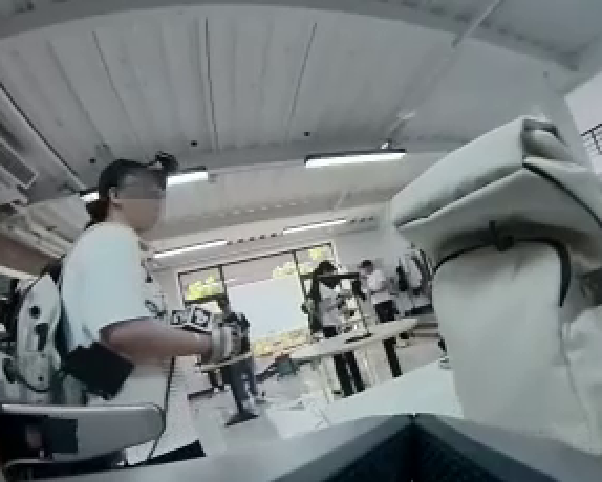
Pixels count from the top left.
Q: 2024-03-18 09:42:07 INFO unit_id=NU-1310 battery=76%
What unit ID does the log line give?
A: NU-1310
Q: The spot at 422,149 and the backpack seen at 540,263: which is further from the camera?
A: spot at 422,149
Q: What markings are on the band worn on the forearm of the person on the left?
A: It has black-and-white square patterns on it.
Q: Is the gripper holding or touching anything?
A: No gripper can be clearly made out in the picture, so nothing can be seen being held.
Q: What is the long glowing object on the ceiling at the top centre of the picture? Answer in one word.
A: Light
